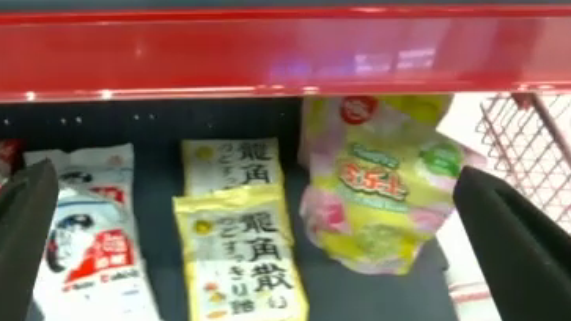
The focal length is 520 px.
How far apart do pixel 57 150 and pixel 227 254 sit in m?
0.247

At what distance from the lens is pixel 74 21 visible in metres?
0.211

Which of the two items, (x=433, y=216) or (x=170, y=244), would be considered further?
(x=170, y=244)

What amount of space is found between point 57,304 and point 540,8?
45.7cm

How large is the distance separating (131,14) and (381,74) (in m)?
0.110

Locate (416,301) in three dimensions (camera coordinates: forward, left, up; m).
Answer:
(0.575, -0.139, -0.153)

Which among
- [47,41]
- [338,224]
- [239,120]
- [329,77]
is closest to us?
[47,41]

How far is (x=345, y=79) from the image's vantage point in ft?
0.778

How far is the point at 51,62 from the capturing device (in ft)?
0.702

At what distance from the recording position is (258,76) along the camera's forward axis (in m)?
0.230

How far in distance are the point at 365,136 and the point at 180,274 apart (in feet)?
0.798

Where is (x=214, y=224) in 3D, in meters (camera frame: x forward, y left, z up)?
(0.579, 0.080, -0.072)

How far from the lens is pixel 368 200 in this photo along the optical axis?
52.5 cm

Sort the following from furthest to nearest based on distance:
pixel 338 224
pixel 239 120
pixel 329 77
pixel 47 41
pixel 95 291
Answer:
1. pixel 239 120
2. pixel 338 224
3. pixel 95 291
4. pixel 329 77
5. pixel 47 41

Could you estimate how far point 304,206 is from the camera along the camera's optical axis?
610mm

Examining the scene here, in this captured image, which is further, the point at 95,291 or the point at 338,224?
the point at 338,224

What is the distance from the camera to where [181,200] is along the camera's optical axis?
1.977ft

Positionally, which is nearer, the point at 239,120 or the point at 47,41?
the point at 47,41

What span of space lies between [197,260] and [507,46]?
39.4 cm

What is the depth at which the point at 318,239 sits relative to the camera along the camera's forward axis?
0.595 meters

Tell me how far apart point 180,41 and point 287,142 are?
1.562ft

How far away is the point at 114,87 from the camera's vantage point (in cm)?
22.3

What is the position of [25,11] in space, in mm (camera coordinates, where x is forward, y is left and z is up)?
(207, 106, 61)
